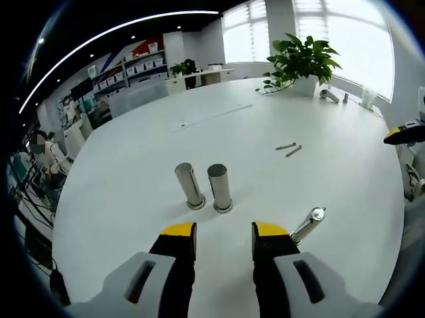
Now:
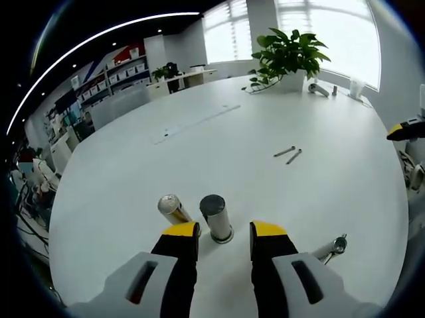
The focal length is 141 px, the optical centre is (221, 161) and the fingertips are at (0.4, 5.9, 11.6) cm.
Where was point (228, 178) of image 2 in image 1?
[233, 163]
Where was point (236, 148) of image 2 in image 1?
[244, 140]
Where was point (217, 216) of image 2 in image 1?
[219, 179]
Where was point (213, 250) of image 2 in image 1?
[214, 218]
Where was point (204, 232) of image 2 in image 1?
[209, 202]
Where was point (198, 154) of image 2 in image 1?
[210, 143]
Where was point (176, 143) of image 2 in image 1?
[190, 134]
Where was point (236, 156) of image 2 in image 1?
[243, 147]
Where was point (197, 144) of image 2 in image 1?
[210, 135]
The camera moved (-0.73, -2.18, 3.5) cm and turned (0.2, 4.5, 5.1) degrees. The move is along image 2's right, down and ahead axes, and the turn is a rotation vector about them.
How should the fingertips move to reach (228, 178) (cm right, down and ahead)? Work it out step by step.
In image 1: (233, 163)
Lens distortion: small
Without the rotation = (233, 163) rotated by (-0.2, -4.5, -5.1) degrees = (222, 163)
Shift in y = 163 - 178 = -15 px
Pixels from centre = 163 - 161 = 2 px
Depth = (focal length * move down - pixels from centre * move ahead) / shift = (141 * (-2.18) - 2 * 3.5) / (-15) = (-307.38 - 7) / (-15) = -314.38 / (-15) = 21.0 cm
Right of the camera = (x - centre x) * depth / focal length = (228 - 221) * 21.0 / 141 = 1.0 cm
Down from the camera = (y - centre y) * depth / focal length = (178 - 161) * 21.0 / 141 = 2.5 cm
Offset = (right, down, depth) - fingertips = (1.0, 2.5, 21.0) - (0.4, 5.9, 11.6) = (0.6, -3.4, 9.4) cm
Would closing now pinch that exact spot? no
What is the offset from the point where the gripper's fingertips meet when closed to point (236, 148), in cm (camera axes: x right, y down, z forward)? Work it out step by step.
In image 1: (244, 140)
Lens distortion: small
Without the rotation = (244, 140) rotated by (-0.2, -4.5, -5.1) degrees = (231, 139)
Shift in y = 139 - 148 = -9 px, too small to triangulate
Depth: about 26.0 cm
Right of the camera = (x - centre x) * depth / focal length = (236 - 221) * 26.0 / 141 = 2.8 cm
Down from the camera = (y - centre y) * depth / focal length = (148 - 161) * 26.0 / 141 = -2.4 cm
Offset = (right, down, depth) - fingertips = (2.8, -2.4, 26.0) - (0.4, 5.9, 11.6) = (2.4, -8.3, 14.4) cm
Would closing now pinch that exact spot? no
